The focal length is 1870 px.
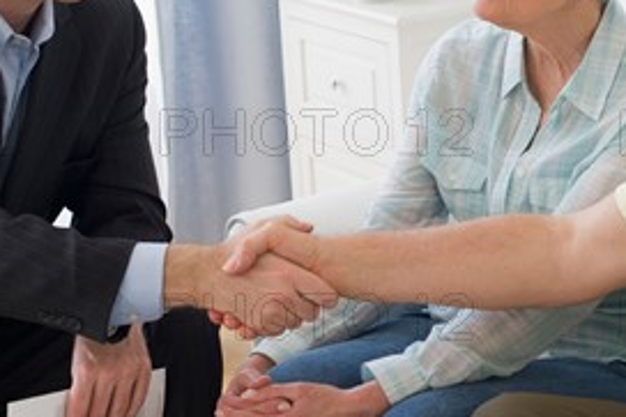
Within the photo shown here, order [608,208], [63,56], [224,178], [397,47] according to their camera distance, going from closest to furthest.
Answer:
1. [608,208]
2. [63,56]
3. [397,47]
4. [224,178]

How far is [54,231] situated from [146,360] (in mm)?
239

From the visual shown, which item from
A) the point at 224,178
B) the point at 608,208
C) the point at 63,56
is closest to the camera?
the point at 608,208

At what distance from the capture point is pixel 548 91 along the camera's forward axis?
2481 mm

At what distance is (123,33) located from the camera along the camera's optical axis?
2788 mm

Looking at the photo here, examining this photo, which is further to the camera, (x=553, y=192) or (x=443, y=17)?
(x=443, y=17)

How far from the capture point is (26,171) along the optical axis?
2666mm

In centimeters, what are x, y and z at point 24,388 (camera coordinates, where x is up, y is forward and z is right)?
(-25, 265, -41)

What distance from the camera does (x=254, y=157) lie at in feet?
13.5

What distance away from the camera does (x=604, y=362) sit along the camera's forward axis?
2.41 metres

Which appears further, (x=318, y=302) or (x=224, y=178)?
(x=224, y=178)

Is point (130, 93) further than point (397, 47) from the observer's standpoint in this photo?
No

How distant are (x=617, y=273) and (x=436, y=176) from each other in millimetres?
417

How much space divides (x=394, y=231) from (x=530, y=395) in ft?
1.36

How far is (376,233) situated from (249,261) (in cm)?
17

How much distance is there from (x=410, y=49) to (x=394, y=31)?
0.15 feet

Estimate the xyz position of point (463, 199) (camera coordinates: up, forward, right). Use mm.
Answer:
(13, 2558, 207)

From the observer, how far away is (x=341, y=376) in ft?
8.04

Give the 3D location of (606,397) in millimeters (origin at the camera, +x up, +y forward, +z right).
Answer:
(-235, 2316, 366)

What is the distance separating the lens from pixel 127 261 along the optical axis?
2424 millimetres

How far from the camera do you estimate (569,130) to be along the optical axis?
2.43 m

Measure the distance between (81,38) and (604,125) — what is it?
796 millimetres

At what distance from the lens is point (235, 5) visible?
3979mm
